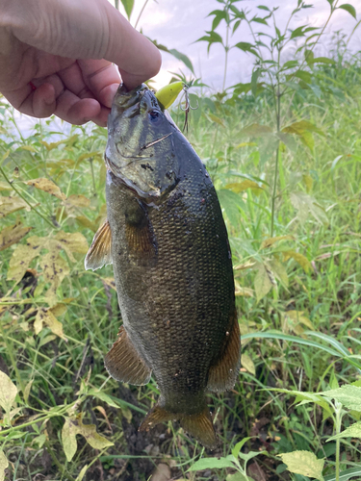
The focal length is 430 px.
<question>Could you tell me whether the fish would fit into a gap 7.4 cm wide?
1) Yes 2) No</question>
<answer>2</answer>
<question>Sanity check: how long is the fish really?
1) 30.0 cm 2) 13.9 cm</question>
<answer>1</answer>
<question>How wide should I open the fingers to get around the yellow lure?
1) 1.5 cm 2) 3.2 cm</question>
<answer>1</answer>
